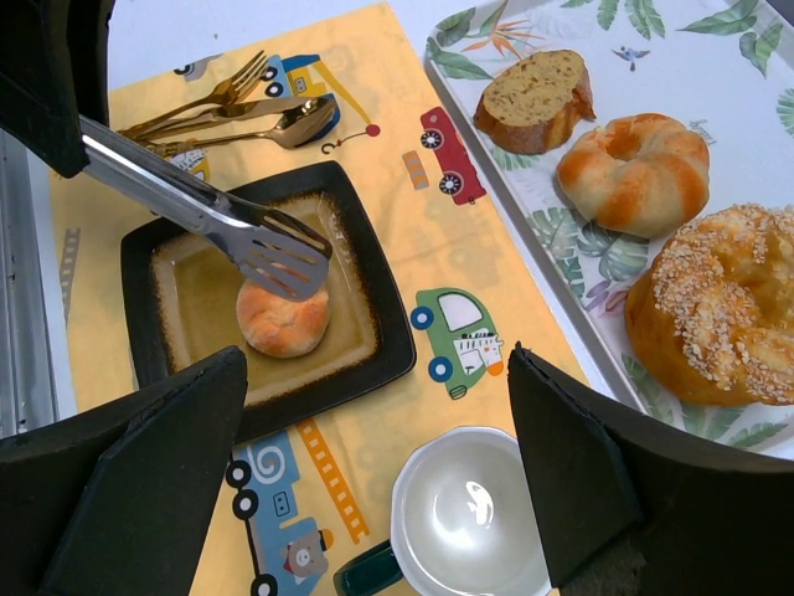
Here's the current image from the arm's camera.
Q: how far is the twisted roll at (633, 155) off the gripper centerline, left or right? Report lengths in inches.
A: 7.6 to the right
Q: Operator check: the cup at (472, 515) left or right of TCP?
A: right
Q: Do we move right or left to line up with the bread slice at (534, 99)?
A: right
Q: What distance is the plate at (397, 335) from the camera at? Report lengths in inches.
A: 13.7
Q: Would you say the seeded bun at (713, 311) is left or right of the gripper?
A: right
